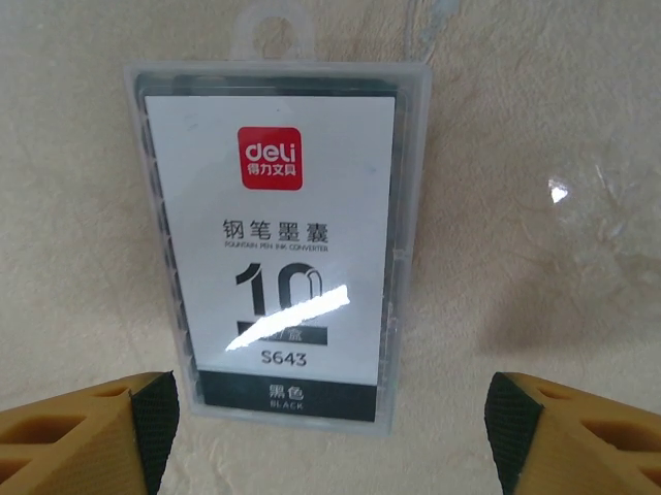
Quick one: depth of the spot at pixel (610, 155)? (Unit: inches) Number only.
3.0
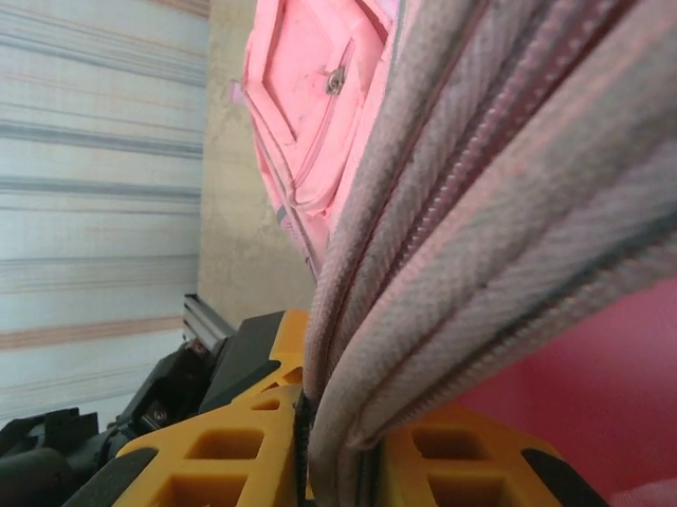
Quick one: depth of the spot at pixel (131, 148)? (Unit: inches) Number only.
25.0
